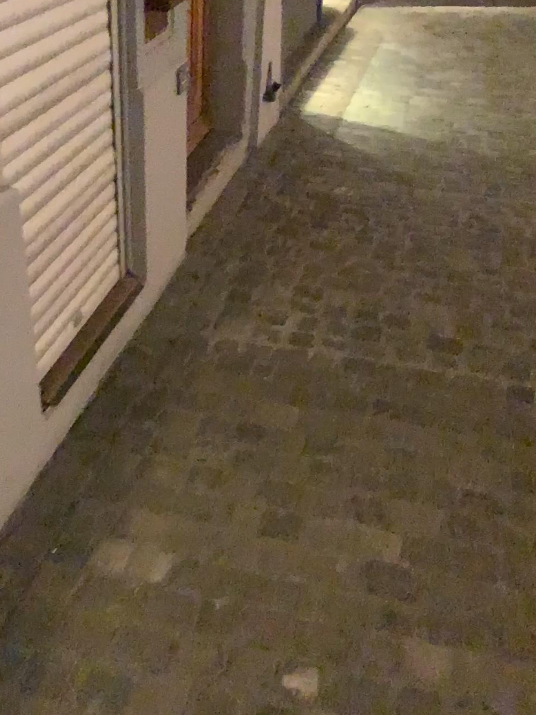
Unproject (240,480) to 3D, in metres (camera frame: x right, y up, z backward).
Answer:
(-0.06, -0.29, -2.04)

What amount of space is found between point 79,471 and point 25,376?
0.28m

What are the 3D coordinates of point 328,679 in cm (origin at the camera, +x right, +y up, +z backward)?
(11, -58, -156)

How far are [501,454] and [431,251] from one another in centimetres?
128

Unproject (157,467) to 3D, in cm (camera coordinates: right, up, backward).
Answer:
(-26, -26, -206)

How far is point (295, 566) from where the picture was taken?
181cm

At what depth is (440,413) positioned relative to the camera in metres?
2.36

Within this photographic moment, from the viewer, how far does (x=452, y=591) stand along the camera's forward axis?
1793 mm

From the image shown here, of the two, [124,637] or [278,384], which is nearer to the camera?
[124,637]

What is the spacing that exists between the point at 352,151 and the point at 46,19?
264 cm

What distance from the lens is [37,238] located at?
6.43 feet

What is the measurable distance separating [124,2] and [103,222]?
562 millimetres

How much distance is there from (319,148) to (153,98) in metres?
1.89

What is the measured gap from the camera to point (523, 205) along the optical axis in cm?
386

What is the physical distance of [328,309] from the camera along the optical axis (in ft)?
9.31

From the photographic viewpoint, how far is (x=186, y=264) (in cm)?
304

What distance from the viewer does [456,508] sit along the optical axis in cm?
202

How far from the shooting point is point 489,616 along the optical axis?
5.72ft

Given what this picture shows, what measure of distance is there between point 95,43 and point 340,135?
255cm
